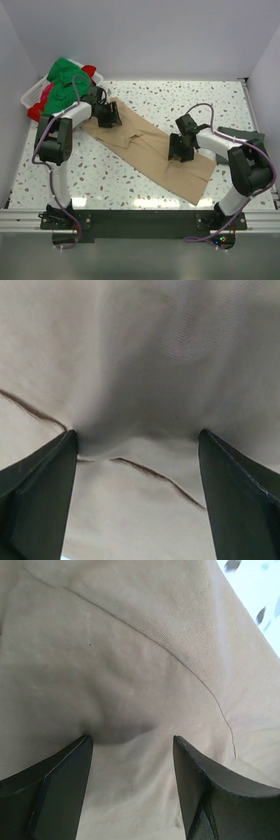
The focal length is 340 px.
[request] What's the sideways correction so the jaws line up with the cloth near column 117, row 335? No need to be exact.
[reply] left by 7 mm
[request] how far do I still have to push forward to be even with the cloth near column 117, row 335
No need to be exact.
[reply] 14 mm
